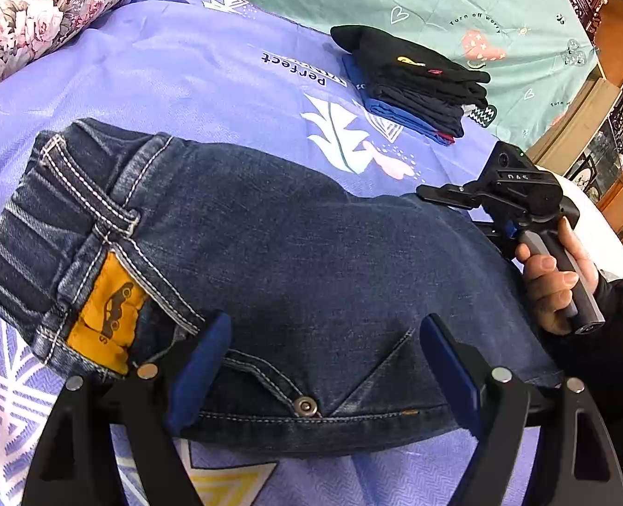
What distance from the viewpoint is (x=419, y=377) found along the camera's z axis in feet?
0.40

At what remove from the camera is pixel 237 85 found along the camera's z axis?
276 mm

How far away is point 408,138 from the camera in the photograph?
0.41 meters

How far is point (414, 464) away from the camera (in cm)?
11.0

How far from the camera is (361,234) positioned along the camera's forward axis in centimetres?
14.9

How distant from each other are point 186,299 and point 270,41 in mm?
453

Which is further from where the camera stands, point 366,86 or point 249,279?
point 366,86

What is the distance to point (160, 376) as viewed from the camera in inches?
2.71

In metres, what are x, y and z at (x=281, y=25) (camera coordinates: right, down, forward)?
(-0.065, -0.449, 0.431)

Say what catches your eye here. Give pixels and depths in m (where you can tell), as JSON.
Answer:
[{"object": "floral pillow", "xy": [32, 15]}, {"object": "purple bedsheet", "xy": [185, 75], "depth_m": 0.246}]

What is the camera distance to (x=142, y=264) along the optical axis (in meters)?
0.10

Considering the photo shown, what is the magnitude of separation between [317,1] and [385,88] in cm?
31.3

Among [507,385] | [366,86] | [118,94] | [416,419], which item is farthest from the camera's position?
[366,86]

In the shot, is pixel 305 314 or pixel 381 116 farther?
pixel 381 116

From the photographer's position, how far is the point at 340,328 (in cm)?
12.2

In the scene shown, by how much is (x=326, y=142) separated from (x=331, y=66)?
0.894ft

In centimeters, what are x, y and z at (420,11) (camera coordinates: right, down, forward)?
(24.5, -55.7, 44.7)

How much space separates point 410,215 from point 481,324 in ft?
0.28
